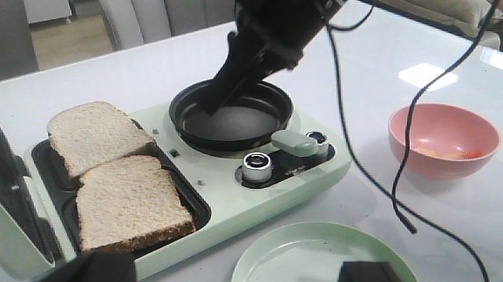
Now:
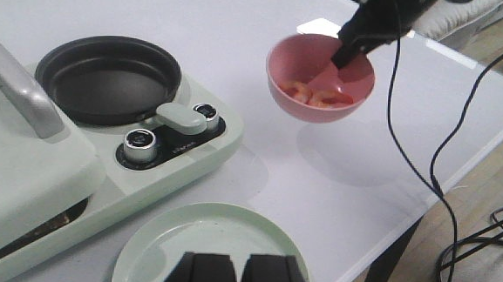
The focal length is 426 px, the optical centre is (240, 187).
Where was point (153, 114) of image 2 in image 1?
[268, 141]
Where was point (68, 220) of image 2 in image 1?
[195, 229]
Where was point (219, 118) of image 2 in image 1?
[328, 145]
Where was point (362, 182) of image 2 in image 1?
[479, 210]
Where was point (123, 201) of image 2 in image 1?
[241, 215]
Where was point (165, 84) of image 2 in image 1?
[277, 116]
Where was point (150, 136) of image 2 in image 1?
[265, 158]
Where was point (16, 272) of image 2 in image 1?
[151, 272]
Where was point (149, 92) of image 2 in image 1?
[263, 123]
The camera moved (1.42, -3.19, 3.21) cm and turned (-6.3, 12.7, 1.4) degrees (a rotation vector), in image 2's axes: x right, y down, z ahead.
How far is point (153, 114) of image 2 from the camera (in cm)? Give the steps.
In image 1: (268, 141)
Lens distortion: small
Without the rotation = (268, 141) rotated by (6.3, -12.7, -1.4) degrees = (171, 92)
Shift in y = 92 - 114 = -22 px
Pixels from centre = 92 - 187 = -95 px
Depth = (focal length · move down - pixels from centre · move ahead) / shift = (426 · (-3.19) - (-95) · 3.21) / (-22) = (-1358.94 - (-304.95)) / (-22) = -1053.99 / (-22) = 47.9 cm
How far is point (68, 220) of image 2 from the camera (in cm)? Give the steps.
In image 1: (195, 229)
Lens distortion: small
Without the rotation = (195, 229) rotated by (6.3, -12.7, -1.4) degrees = (96, 185)
Shift in y = 185 - 220 = -35 px
Pixels from centre = 185 - 187 = -2 px
Depth = (focal length · move down - pixels from centre · move ahead) / shift = (426 · (-3.19) - (-2) · 3.21) / (-35) = (-1358.94 - (-6.42)) / (-35) = -1352.52 / (-35) = 38.6 cm
